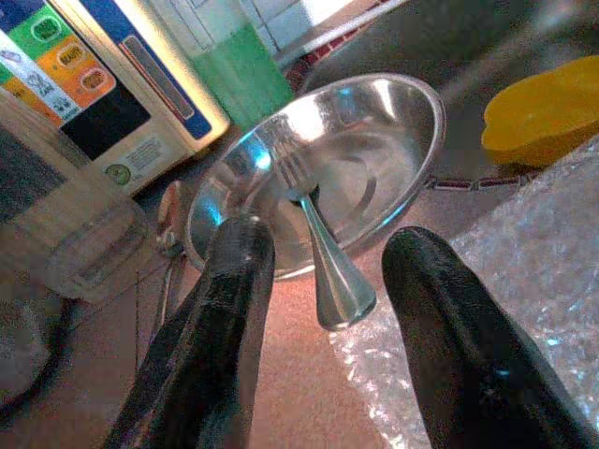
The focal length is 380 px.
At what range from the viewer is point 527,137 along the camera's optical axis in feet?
1.175

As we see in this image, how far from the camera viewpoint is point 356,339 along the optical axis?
0.146 m

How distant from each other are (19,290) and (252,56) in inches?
9.40

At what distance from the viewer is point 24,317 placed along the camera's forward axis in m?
0.242

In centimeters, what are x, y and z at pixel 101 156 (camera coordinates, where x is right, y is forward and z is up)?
(-16.4, 30.6, 5.5)

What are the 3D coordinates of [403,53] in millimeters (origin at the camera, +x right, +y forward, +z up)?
(119, 445, 202)

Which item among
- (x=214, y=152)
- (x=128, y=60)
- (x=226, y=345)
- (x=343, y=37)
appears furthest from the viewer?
(x=343, y=37)

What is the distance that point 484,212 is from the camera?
176 mm

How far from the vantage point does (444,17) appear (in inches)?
17.43

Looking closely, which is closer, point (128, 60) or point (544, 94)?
point (128, 60)

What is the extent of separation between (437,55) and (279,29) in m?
0.199

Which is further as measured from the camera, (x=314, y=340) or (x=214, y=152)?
(x=214, y=152)

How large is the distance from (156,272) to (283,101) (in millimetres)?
181

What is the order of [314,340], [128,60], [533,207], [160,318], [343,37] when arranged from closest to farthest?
1. [533,207]
2. [314,340]
3. [160,318]
4. [128,60]
5. [343,37]

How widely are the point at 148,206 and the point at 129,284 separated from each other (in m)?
0.082

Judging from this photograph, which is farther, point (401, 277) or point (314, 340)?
point (314, 340)

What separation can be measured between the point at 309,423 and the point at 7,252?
23.8cm

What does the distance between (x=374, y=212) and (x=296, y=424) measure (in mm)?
112

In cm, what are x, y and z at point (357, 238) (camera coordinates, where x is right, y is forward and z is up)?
(2.4, 16.7, -0.6)

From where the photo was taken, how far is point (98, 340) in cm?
25.4

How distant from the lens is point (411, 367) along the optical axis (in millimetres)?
90

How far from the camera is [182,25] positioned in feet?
0.914

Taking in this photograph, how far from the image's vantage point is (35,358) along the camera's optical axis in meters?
0.236
